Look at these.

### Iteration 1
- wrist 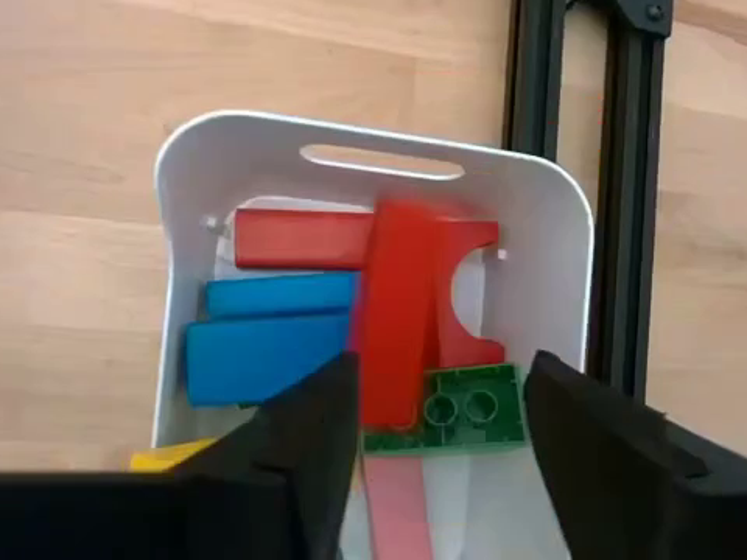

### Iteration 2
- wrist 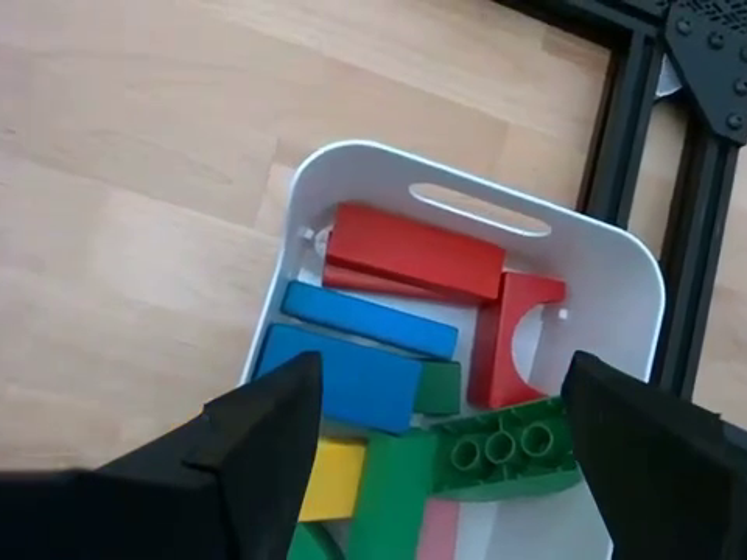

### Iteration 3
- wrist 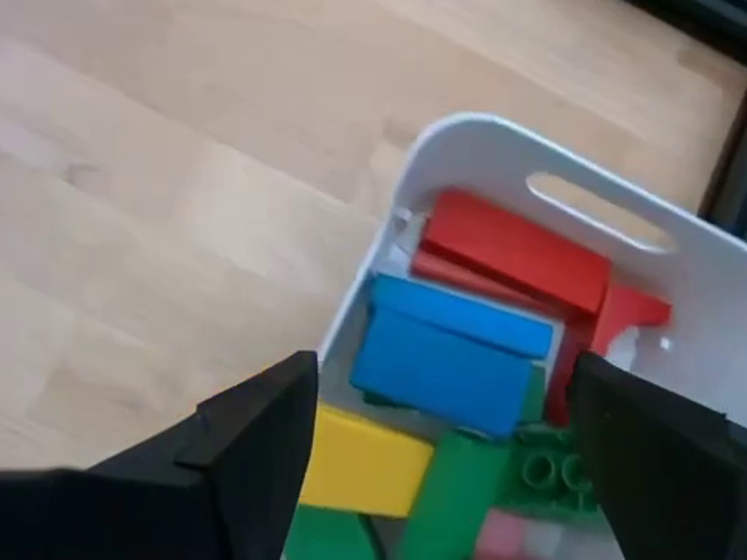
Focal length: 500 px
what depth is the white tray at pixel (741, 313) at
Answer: 17.6 cm from the camera.
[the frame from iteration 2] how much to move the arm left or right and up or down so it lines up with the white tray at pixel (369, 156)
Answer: Slide 2.1 cm left and 3.6 cm up.
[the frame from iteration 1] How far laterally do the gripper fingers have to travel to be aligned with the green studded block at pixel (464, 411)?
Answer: Roughly 1.4 cm right for the green studded block at pixel (464, 411).
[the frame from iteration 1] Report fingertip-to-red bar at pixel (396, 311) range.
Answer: Around 6.6 cm, I'd say.
